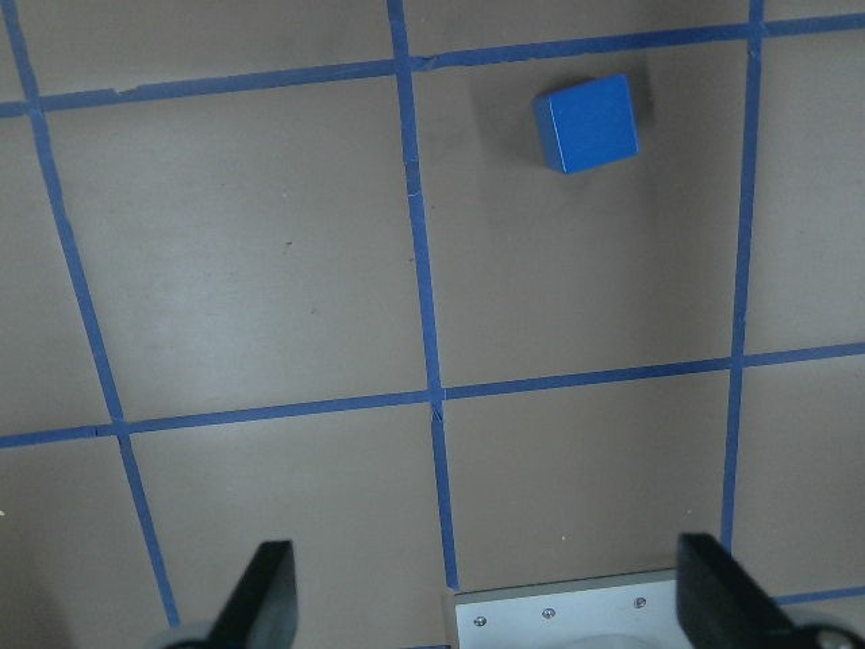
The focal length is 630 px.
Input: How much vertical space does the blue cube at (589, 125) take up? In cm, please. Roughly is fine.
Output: 5 centimetres
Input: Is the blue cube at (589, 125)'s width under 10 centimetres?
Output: Yes
